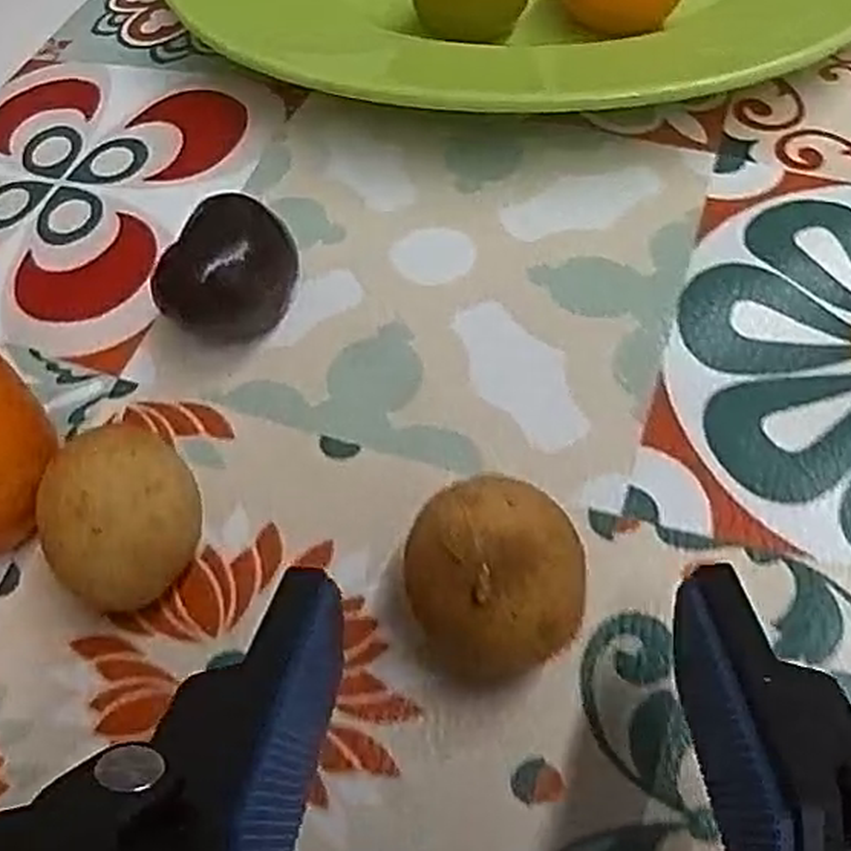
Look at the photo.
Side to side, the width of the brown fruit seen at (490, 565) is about 2.5 centimetres.
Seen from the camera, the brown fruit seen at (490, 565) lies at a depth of 12.2 centimetres.
